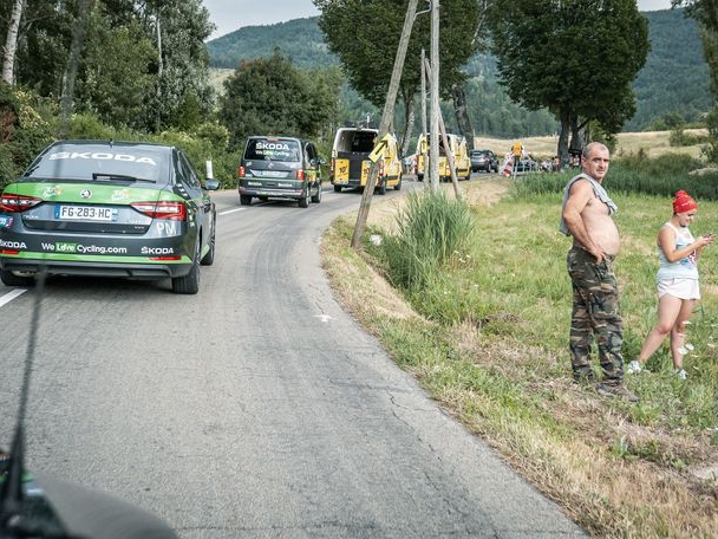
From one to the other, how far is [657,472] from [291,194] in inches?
757

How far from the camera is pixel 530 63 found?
48817 mm

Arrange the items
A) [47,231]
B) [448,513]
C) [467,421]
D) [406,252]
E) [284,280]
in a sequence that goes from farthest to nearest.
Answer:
[406,252] → [284,280] → [47,231] → [467,421] → [448,513]

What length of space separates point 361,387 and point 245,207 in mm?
17641

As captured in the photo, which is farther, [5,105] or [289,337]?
[5,105]

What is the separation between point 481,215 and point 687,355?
1539cm

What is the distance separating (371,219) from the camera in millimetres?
20315

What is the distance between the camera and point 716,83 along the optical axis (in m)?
29.3

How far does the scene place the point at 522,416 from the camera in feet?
16.5

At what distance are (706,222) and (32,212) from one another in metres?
18.6

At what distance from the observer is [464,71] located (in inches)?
2077

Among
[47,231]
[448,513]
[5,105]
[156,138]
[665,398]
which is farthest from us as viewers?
[156,138]

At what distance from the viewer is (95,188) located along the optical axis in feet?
24.7

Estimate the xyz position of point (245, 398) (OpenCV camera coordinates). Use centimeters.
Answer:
(-75, 85, 508)

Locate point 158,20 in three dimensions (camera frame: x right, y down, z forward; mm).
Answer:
(-11694, -14522, 45179)

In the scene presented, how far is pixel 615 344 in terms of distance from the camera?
5891mm

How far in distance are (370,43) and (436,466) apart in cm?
4532

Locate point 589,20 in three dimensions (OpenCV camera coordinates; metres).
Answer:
(14.42, -15.52, 48.46)

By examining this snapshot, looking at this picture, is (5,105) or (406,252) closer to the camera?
(406,252)

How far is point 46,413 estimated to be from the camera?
4.54 m

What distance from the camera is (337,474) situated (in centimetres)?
389

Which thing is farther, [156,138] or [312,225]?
[156,138]

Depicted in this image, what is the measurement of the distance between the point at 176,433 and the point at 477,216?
18.9 m
